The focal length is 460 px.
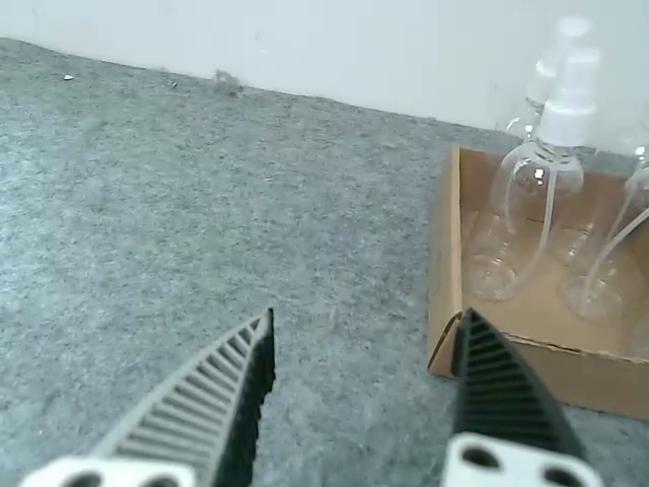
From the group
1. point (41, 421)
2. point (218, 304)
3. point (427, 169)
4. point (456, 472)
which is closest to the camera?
point (456, 472)

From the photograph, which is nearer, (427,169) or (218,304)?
(218,304)

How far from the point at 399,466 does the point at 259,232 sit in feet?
0.616

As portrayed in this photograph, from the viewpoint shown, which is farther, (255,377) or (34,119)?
(34,119)

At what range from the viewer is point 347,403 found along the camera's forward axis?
246 millimetres

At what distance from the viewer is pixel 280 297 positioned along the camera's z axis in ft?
0.978

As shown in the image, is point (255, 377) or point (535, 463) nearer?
point (535, 463)

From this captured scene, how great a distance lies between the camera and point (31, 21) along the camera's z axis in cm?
55.6

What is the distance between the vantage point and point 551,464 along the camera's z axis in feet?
0.251

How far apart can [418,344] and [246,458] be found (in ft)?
0.664

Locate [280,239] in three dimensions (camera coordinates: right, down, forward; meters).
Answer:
(-0.031, -0.004, 0.340)

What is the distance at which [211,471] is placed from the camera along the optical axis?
2.92 inches

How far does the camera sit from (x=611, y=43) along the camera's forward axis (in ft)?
1.448

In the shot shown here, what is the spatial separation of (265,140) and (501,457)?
390 millimetres

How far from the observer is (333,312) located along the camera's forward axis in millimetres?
293

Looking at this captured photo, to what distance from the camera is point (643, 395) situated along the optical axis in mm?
243

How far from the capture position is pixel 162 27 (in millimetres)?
532

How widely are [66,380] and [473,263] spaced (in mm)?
273

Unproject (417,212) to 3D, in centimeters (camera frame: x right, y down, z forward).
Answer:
(8.0, -2.8, 38.2)

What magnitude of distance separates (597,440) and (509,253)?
0.144m

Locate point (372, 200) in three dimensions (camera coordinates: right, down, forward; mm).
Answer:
(43, -39, 391)

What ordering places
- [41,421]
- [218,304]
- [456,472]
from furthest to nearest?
[218,304]
[41,421]
[456,472]

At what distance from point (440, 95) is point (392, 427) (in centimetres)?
40.0
